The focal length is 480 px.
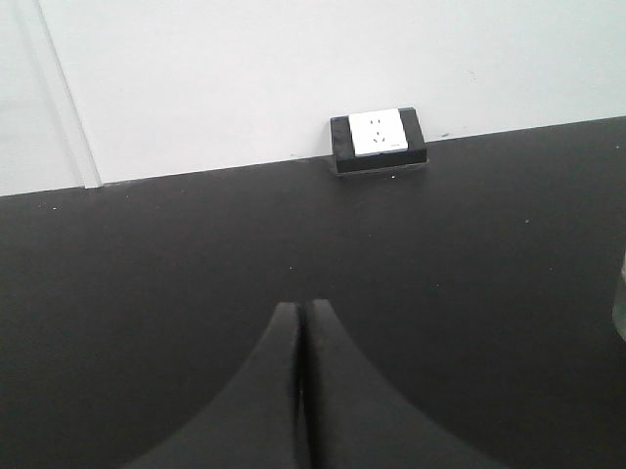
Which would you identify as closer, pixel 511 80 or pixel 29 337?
pixel 29 337

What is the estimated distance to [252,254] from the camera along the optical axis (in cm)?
59.9

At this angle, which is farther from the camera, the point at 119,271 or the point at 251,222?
the point at 251,222

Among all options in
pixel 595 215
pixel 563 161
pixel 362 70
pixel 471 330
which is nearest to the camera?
pixel 471 330

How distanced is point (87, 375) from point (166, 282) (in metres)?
0.143

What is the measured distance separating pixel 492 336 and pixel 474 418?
9.2 centimetres

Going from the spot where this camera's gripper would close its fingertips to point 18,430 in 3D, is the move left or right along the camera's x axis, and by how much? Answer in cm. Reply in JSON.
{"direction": "left", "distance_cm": 23.4}

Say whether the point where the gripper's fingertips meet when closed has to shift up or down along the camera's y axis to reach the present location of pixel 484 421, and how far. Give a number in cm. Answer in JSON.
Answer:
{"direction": "down", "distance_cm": 12.2}

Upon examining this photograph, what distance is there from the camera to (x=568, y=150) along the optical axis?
0.753 meters

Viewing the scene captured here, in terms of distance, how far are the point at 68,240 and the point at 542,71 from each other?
31.30 inches

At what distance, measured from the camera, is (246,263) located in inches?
22.92

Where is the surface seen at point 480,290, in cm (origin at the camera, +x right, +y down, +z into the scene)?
(17.8, 7.7, 48.4)

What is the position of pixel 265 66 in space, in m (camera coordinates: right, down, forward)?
(-0.060, -0.241, 0.791)

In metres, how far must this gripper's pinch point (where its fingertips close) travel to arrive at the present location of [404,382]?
0.306

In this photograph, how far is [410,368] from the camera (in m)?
0.406

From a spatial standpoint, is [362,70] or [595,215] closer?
[595,215]

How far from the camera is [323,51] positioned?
2.571ft

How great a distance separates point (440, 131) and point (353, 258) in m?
0.401

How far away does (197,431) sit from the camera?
66 mm

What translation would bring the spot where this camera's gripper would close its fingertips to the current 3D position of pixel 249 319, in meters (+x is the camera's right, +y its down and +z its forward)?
(-0.053, 0.077, 0.368)

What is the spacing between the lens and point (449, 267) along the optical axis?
0.525 meters

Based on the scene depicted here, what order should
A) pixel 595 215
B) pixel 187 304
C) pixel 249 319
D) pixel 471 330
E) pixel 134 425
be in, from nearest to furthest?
1. pixel 134 425
2. pixel 471 330
3. pixel 249 319
4. pixel 187 304
5. pixel 595 215

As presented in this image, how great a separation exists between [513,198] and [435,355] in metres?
0.313

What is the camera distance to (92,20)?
743 mm

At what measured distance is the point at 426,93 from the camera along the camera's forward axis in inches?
32.42

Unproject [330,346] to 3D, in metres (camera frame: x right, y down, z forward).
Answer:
(0.005, 0.025, 0.092)

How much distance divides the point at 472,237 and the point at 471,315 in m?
0.140
